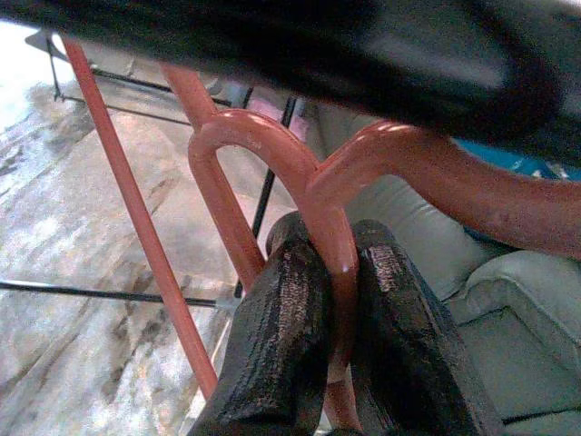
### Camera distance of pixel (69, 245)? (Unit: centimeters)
Pixel (69, 245) sits about 83.6 centimeters away.

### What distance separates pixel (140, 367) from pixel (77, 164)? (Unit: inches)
About 21.8 inches.

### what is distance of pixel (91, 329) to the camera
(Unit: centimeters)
About 75.3 centimeters.

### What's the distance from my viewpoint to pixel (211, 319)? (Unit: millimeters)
About 845 millimeters from the camera.

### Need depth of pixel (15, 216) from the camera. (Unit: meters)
0.835 meters or so.

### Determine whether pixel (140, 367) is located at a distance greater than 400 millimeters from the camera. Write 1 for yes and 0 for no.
1

